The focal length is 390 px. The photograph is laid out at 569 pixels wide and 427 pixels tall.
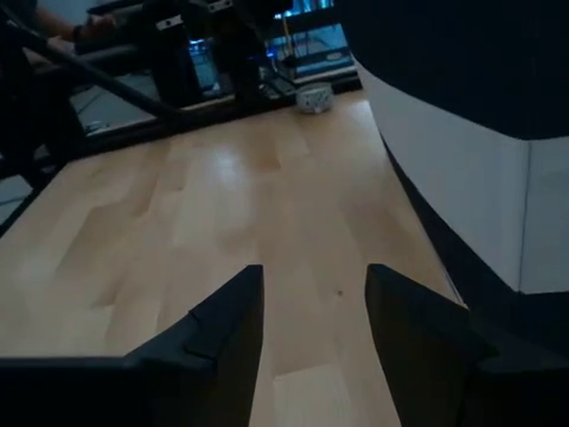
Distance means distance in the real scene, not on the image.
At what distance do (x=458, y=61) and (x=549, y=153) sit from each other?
4.2 centimetres

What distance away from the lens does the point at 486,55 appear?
116 millimetres

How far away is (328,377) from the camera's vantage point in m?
0.236

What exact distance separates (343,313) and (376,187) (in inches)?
7.03

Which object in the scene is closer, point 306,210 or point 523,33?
point 523,33

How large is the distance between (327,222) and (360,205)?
0.042 metres

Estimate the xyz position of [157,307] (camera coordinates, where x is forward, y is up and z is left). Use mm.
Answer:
(321, -79, 107)

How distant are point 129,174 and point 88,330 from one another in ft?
1.095

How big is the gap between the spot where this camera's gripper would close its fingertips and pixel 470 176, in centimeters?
8.4

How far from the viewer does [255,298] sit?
8.4 cm

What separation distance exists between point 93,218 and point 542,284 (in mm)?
488

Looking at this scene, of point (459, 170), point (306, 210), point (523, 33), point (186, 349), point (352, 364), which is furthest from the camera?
point (306, 210)

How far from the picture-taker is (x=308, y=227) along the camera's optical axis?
1.242ft

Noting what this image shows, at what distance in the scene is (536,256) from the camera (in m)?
0.141

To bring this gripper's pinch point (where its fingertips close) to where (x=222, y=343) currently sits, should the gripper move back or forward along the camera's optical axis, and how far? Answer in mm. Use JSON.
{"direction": "back", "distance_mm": 47}

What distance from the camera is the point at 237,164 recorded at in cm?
54.7

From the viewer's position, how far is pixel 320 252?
0.342 meters

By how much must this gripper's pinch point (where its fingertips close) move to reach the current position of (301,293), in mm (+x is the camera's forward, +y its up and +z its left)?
(194, -44, -5)

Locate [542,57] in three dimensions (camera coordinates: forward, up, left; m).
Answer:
(0.102, 0.041, -0.068)

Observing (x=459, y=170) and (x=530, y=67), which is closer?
(x=530, y=67)

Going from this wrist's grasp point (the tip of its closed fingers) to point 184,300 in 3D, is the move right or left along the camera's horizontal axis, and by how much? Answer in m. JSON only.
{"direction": "left", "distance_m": 0.093}

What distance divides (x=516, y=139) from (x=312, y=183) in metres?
0.340

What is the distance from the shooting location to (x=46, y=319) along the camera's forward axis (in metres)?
0.335

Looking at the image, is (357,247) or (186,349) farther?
(357,247)

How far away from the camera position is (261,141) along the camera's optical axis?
60.0 centimetres

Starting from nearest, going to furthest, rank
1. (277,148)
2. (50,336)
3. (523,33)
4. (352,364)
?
(523,33), (352,364), (50,336), (277,148)

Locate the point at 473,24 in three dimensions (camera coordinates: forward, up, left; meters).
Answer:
(0.118, 0.058, -0.058)
